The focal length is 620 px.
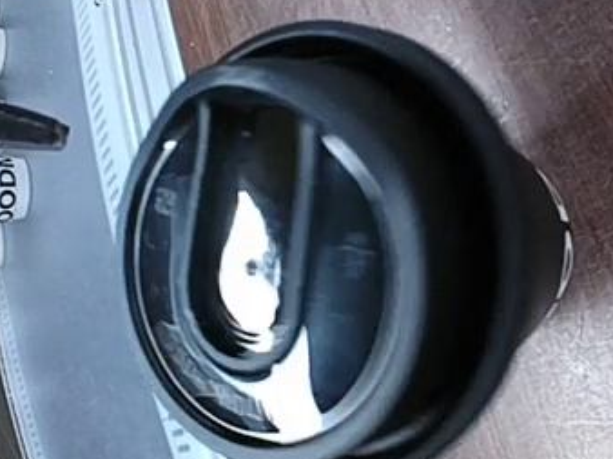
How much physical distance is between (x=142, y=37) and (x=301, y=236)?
33.8cm

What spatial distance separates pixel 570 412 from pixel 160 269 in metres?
0.14

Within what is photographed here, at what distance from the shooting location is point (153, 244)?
0.378 ft

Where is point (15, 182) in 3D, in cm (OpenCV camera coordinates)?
(-28.7, -4.6, 56.1)

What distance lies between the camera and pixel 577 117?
18.0 centimetres

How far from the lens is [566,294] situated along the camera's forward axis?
0.609 ft

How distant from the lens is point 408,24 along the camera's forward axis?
0.23m

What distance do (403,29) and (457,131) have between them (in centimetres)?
15.0

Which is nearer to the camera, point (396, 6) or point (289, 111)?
point (289, 111)

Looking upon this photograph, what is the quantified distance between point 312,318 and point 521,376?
13.4 centimetres

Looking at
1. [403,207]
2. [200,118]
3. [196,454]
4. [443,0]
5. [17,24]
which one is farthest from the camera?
[17,24]

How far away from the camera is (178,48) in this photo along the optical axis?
1.159ft

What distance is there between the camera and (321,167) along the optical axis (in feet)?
0.29

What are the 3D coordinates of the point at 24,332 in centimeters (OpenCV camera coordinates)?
(-30.8, 11.0, 61.8)

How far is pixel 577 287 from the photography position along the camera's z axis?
0.600 feet

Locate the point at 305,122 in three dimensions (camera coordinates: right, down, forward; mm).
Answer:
(0, -16, 91)

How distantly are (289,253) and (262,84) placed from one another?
0.087ft

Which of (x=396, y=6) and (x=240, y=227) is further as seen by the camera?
(x=396, y=6)

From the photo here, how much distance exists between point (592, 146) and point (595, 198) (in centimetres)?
1.7

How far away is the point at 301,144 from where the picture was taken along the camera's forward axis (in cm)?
9.1

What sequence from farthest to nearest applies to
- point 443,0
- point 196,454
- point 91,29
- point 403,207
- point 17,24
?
1. point 17,24
2. point 91,29
3. point 196,454
4. point 443,0
5. point 403,207

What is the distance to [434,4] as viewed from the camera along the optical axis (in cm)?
21.8

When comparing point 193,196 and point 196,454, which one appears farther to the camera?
point 196,454
